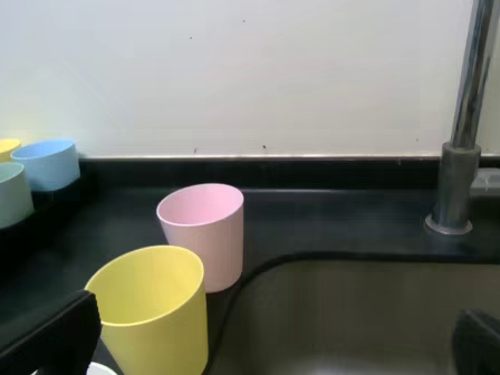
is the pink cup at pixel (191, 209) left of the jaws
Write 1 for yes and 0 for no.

1

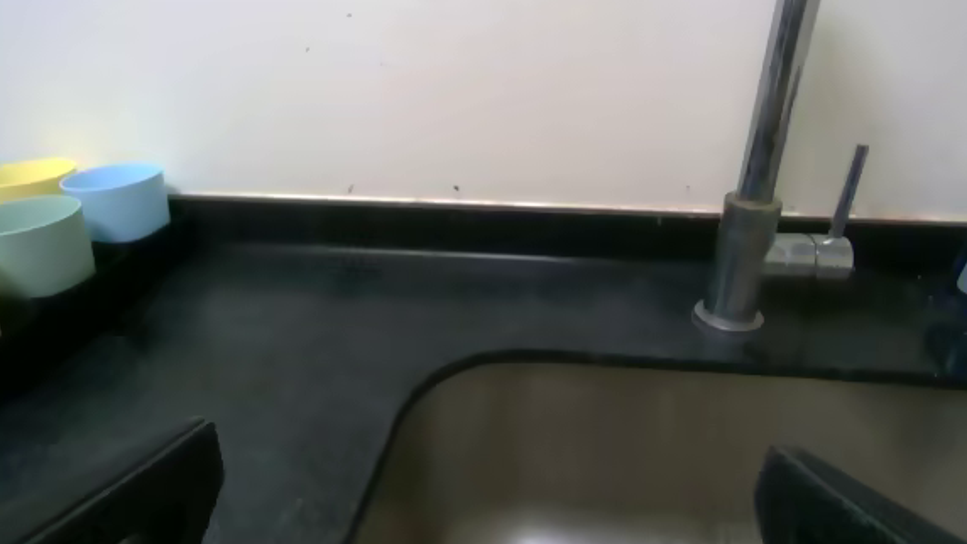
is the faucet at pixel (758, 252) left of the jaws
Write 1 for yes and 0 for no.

0

